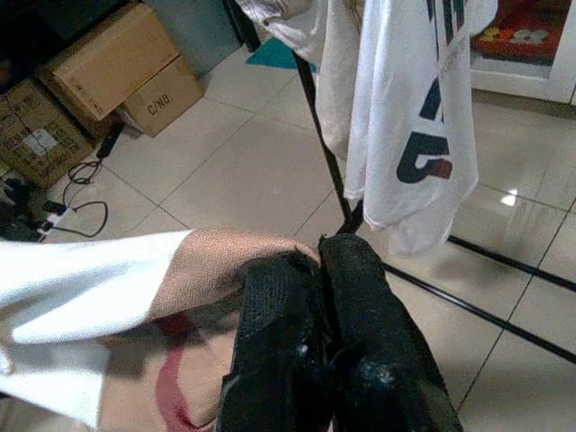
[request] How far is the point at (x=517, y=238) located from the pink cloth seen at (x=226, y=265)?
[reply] My estimate is 92.5 cm.
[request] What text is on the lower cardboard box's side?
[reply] C/NO.
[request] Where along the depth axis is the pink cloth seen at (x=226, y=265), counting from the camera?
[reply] 9.0 cm from the camera.
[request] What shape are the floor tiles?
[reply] Square, with straight edges
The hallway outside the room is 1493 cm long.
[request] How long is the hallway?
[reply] 1493 cm
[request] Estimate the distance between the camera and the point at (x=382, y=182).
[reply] 37.6 cm from the camera.
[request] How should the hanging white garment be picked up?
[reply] Pinch the fabric and lift gently
